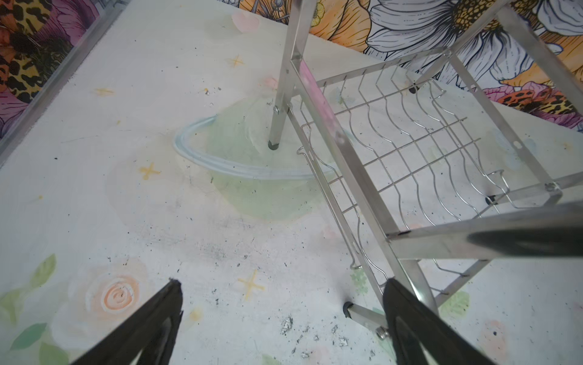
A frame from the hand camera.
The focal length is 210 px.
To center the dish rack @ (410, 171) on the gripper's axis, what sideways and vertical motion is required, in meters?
0.211 right / 0.057 down

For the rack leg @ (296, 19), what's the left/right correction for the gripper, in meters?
0.011 right

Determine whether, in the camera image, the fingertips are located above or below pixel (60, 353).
above

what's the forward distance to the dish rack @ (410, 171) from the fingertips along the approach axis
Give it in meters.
0.240

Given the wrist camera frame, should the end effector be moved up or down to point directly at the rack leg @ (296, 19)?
up

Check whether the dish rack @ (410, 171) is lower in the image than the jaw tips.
no

